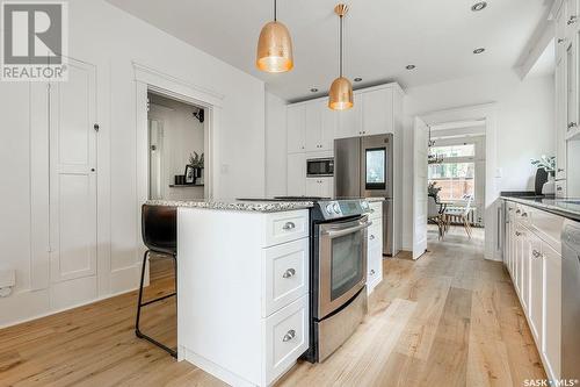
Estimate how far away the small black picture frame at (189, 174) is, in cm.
484.0
